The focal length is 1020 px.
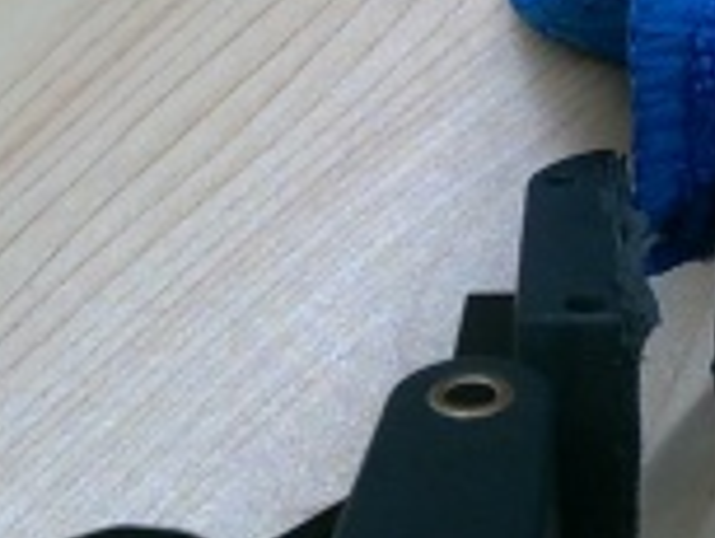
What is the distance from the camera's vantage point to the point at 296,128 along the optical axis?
0.15m

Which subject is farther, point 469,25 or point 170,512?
point 469,25

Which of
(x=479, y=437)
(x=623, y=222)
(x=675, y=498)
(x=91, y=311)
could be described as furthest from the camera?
(x=91, y=311)

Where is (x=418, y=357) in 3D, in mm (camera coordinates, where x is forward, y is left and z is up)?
(133, -8, -11)

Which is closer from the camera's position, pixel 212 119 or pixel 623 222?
pixel 623 222

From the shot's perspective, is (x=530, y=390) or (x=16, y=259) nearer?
(x=530, y=390)

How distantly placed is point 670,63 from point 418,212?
54mm

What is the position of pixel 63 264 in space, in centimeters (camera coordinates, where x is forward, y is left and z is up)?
(15.4, 3.9, 0.1)

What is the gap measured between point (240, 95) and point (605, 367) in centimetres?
9.6

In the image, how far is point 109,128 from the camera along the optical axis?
16.4cm

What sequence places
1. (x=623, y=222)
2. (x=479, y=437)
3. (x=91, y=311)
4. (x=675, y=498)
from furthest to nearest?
(x=91, y=311) > (x=675, y=498) > (x=623, y=222) > (x=479, y=437)

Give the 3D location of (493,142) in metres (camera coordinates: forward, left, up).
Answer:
(0.145, -0.019, 0.018)

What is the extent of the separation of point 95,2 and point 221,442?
80 mm

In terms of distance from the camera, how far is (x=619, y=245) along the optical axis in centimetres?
8.9

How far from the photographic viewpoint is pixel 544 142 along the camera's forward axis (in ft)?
0.47

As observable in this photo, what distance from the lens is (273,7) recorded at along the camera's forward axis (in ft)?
0.55

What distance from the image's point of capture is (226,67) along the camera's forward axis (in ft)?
0.54

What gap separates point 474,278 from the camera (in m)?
0.14

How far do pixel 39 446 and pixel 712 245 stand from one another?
9.0 centimetres

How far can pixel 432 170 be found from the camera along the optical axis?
14.5 cm

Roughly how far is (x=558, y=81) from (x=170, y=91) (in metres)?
0.06

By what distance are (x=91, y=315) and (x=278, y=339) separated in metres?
0.03

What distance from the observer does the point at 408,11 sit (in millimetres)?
159
